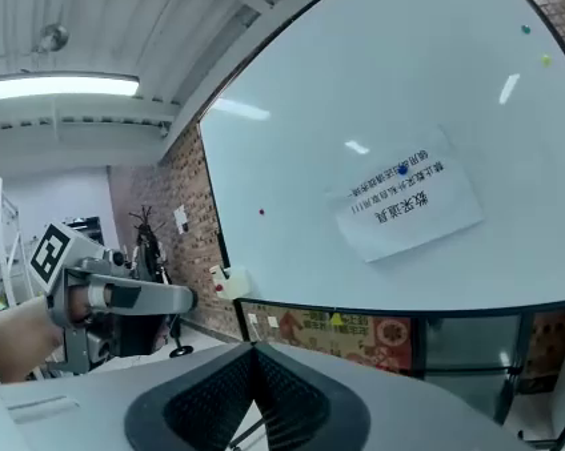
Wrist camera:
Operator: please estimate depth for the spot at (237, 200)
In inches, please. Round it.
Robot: Around 29 in.
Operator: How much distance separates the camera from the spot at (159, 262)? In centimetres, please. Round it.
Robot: It's roughly 179 cm from the lens.
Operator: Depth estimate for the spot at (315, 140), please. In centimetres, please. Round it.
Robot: Roughly 51 cm from the viewpoint.
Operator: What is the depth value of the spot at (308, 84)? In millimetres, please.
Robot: I'd say 491 mm.
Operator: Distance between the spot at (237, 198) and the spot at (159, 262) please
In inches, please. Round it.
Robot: approx 62 in
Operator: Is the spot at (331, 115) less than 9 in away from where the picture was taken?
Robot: No.
